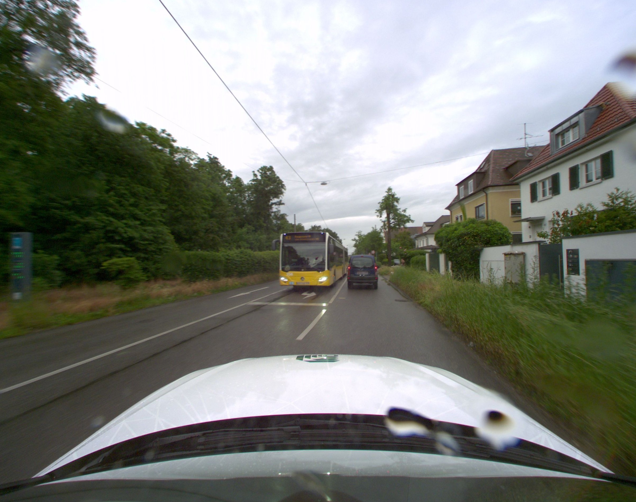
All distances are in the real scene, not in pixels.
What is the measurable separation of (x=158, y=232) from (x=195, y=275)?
20.2ft

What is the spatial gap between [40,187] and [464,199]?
115ft

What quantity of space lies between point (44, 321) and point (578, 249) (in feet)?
45.6

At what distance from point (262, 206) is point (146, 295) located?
28694mm

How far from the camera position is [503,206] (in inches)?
955

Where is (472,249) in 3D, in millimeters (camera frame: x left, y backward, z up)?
(-7606, -12800, 81)

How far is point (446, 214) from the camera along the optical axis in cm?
5299

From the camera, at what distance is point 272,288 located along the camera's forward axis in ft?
46.3

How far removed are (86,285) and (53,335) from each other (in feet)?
28.7

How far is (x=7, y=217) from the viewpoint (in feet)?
30.2

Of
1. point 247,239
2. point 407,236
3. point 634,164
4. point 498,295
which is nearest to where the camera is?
point 498,295

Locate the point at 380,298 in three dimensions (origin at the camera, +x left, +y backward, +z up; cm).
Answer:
(-237, -980, -180)

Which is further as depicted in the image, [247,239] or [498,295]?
[247,239]

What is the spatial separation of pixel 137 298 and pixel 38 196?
8560 millimetres

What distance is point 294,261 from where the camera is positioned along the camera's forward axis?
46.0 feet

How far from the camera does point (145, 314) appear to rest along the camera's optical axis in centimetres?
742

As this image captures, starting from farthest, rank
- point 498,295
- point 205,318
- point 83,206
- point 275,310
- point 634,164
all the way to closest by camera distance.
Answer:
point 83,206 > point 634,164 > point 275,310 > point 205,318 > point 498,295

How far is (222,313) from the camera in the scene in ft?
23.4

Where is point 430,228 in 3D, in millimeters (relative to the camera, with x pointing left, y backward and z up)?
(-22519, -52109, 4427)

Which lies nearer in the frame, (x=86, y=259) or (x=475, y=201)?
(x=86, y=259)

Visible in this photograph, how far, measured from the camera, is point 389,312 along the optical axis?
7.11 meters

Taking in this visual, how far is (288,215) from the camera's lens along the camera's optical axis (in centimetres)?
7615

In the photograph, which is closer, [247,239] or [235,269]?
[235,269]
